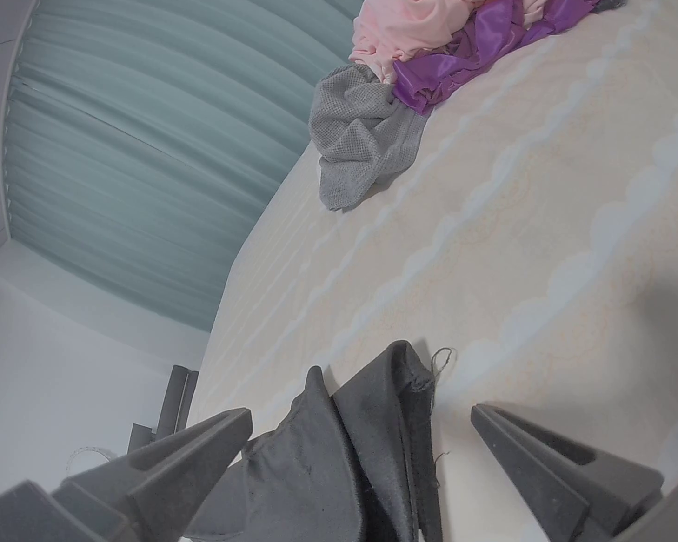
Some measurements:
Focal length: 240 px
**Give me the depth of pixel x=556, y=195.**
9.1 cm

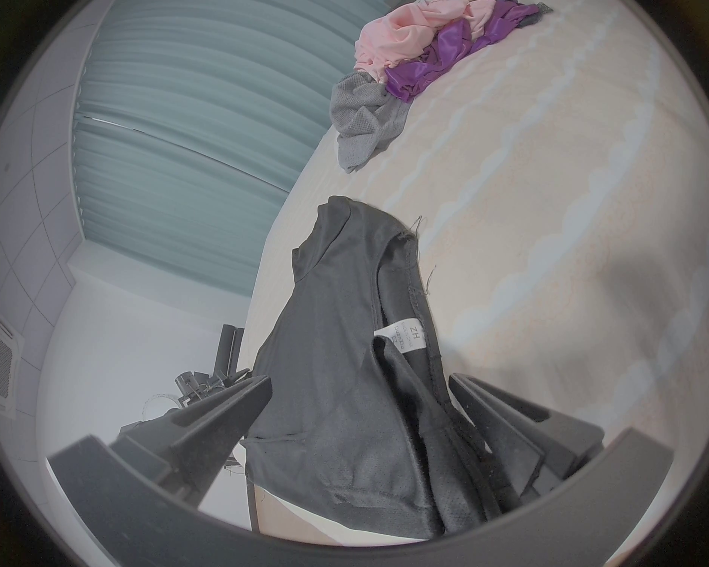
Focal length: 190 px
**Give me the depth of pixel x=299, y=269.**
35.3 cm

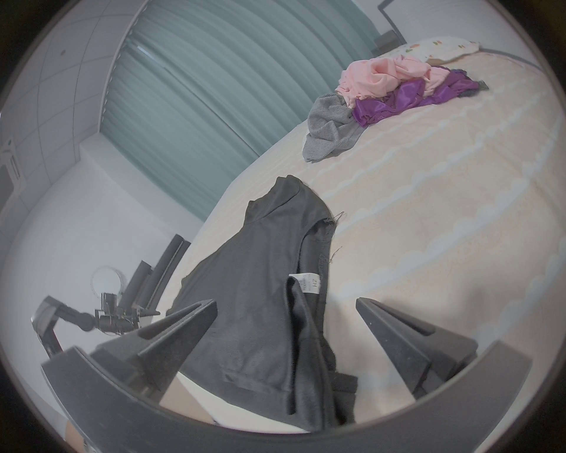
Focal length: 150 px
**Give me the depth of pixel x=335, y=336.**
10.9 cm

